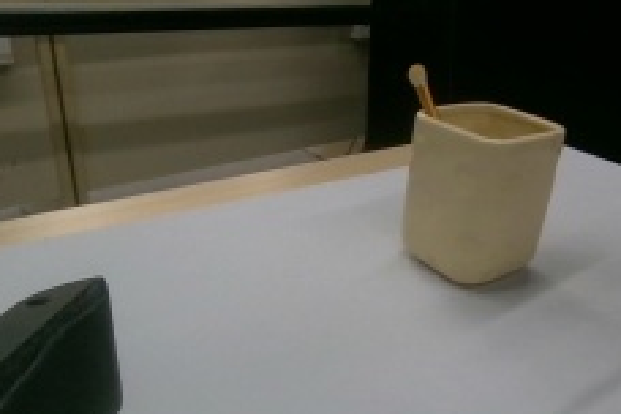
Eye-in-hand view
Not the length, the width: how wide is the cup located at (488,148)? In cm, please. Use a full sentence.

The span of the cup located at (488,148) from edge to edge is 9.8 cm.

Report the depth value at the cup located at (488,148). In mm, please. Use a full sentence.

Looking through the camera, the cup located at (488,148) is about 369 mm away.

